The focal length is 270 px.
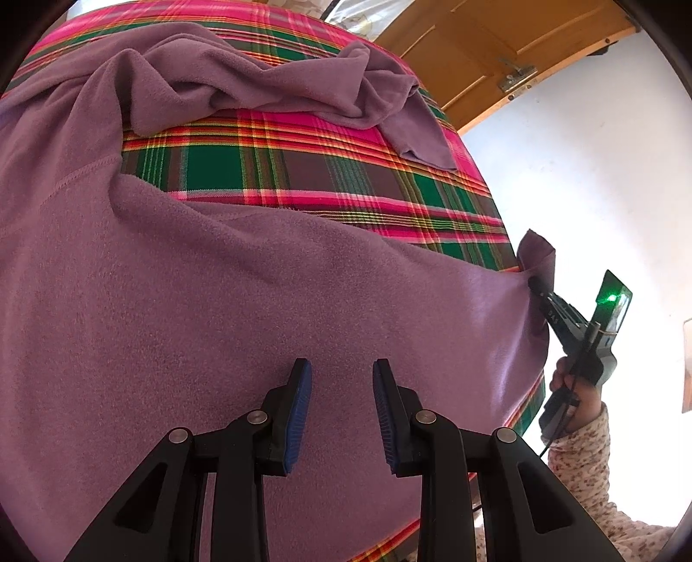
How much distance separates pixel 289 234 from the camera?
5.22 inches

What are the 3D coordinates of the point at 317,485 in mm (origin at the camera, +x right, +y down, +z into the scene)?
(-14, 94, 109)

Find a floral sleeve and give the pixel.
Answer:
[584, 445]

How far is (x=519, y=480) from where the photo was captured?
0.151 ft

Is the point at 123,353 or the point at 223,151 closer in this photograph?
the point at 123,353

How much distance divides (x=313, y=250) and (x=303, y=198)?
0.04 m

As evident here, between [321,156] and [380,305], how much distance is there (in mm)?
117

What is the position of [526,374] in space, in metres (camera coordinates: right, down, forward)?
(0.217, 0.093, 0.257)

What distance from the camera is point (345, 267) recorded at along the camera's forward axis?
0.487 ft

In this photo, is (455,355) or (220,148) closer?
(220,148)

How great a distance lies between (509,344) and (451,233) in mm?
131

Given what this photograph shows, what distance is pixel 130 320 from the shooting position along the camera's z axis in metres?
0.09

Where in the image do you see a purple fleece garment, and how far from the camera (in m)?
[208,302], 0.107 m

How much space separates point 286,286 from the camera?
130mm

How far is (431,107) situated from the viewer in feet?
1.18

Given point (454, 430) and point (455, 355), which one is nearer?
point (454, 430)

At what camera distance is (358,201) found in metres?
0.18

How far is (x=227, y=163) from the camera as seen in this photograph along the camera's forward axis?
13.6 centimetres

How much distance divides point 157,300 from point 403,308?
13.9 centimetres
